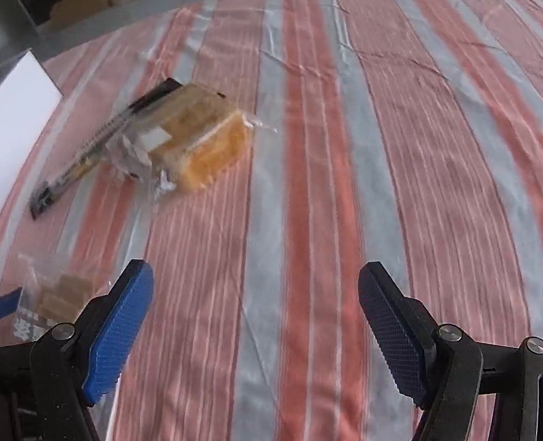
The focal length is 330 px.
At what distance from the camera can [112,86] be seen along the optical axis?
1.272ft

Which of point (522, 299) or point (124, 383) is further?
point (124, 383)

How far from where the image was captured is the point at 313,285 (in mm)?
212

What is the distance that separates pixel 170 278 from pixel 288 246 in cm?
8.9

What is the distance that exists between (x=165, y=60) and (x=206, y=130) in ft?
0.75

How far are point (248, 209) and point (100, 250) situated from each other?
0.441 ft

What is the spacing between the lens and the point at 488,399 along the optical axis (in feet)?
0.49

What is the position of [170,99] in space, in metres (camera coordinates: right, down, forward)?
(-0.080, -0.096, 0.242)

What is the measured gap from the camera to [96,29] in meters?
1.87

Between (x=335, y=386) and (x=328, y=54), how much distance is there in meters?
0.32

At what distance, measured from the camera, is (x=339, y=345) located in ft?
0.62

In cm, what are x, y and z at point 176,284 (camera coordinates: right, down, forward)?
(-6.8, 4.8, 23.1)

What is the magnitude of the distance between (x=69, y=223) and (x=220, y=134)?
17.9 centimetres

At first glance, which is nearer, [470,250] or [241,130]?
[470,250]

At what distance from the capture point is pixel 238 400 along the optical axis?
0.18 m

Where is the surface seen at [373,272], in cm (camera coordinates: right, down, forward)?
(3.3, 1.8, 10.5)

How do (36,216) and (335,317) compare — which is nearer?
(335,317)

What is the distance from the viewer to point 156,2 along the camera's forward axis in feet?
6.01

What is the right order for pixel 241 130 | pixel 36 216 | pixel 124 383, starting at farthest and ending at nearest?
pixel 36 216 → pixel 241 130 → pixel 124 383

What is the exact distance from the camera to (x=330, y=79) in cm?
30.2

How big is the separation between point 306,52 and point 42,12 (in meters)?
3.50

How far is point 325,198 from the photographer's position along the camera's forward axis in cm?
24.1

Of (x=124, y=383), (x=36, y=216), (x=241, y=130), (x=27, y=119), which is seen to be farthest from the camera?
(x=27, y=119)
